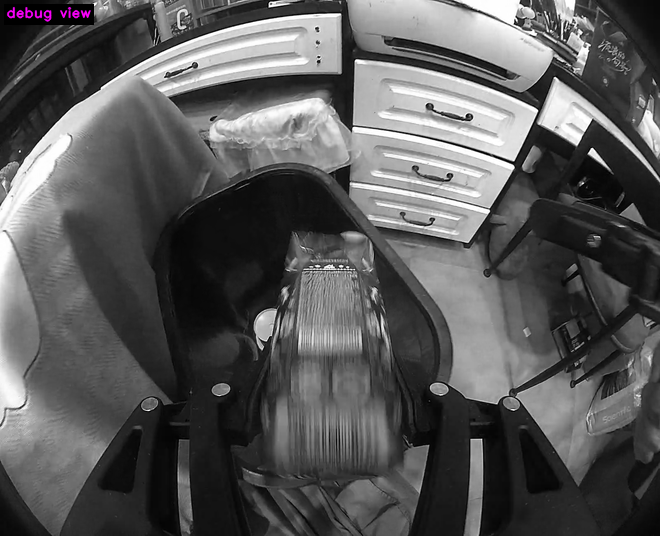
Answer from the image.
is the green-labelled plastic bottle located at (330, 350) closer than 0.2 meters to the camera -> yep
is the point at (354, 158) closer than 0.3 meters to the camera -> nope
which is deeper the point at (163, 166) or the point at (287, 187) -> the point at (287, 187)
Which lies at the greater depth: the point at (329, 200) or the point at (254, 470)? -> the point at (329, 200)
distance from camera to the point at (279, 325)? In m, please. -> about 0.096 meters
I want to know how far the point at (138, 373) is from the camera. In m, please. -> about 0.088 meters
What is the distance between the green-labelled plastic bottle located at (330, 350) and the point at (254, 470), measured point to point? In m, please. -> about 0.128 meters
